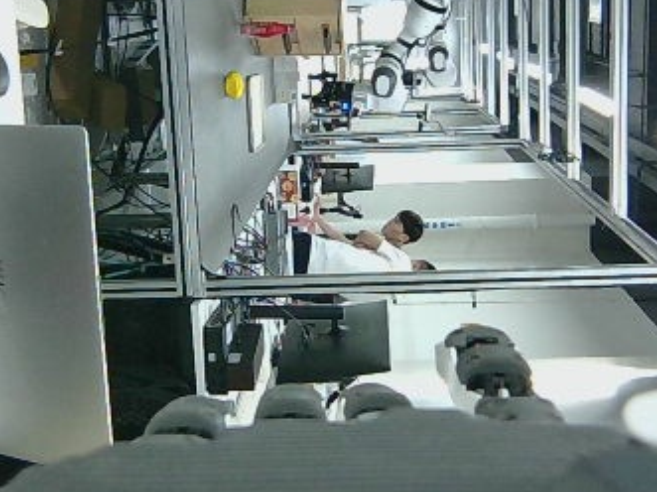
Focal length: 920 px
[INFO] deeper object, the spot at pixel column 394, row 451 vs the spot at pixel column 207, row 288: spot at pixel column 207, row 288
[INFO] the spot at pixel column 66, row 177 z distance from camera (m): 0.81
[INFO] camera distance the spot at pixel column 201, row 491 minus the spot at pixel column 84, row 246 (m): -0.73
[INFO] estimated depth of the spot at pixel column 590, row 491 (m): 0.09
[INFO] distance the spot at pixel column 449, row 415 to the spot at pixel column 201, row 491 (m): 0.03
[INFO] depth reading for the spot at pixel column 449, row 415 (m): 0.11
